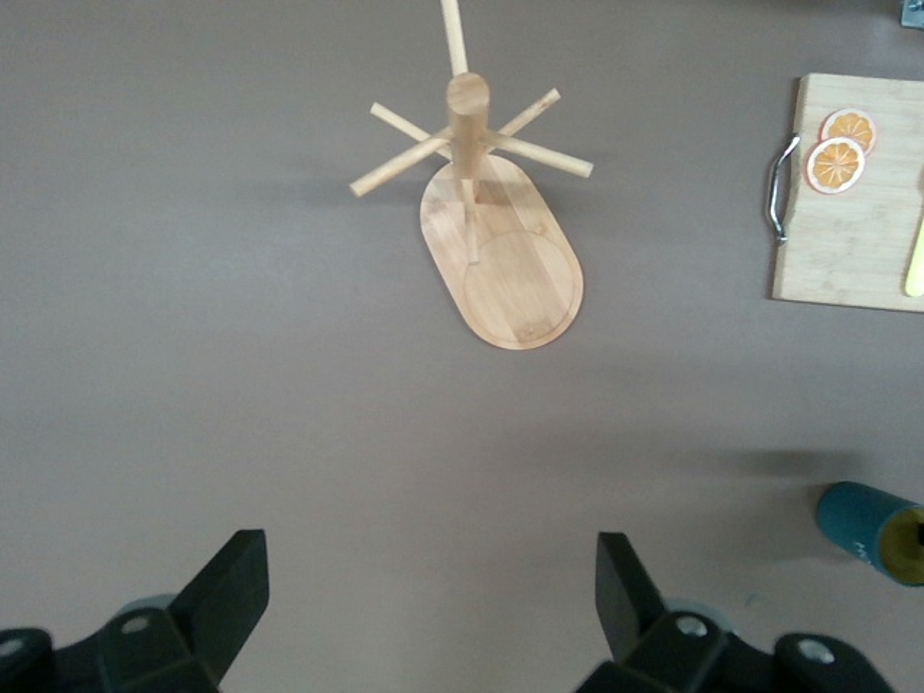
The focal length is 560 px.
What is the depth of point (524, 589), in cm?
64.7
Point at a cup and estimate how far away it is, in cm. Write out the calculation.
Location: (872, 530)
Edges: (864, 561), (888, 494)
Span in pixels = √((888 − 864)² + (561 − 494)²) = 71 px
Real span ≈ 7.5 cm
Depth = focal length × real span / span in pixels = 560 × 7.5 / 71 = 59.2 cm
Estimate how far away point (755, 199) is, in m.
0.609
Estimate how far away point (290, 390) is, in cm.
62.3
